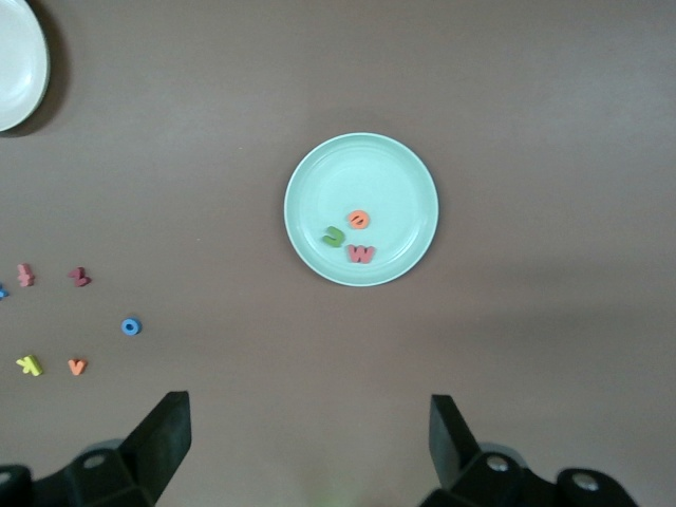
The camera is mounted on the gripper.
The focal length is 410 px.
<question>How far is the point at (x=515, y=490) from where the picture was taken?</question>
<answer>3.8 inches</answer>
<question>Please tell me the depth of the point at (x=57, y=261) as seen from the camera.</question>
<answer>23.5 inches</answer>
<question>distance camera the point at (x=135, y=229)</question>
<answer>22.8 inches</answer>
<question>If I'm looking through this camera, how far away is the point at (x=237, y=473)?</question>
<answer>25.6 inches</answer>
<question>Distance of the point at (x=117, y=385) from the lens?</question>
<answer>24.9 inches</answer>
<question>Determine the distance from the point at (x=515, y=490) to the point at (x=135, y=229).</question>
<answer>23.4 inches</answer>
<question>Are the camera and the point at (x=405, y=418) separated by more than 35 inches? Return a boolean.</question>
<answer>False</answer>
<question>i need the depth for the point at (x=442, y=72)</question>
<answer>20.2 inches</answer>
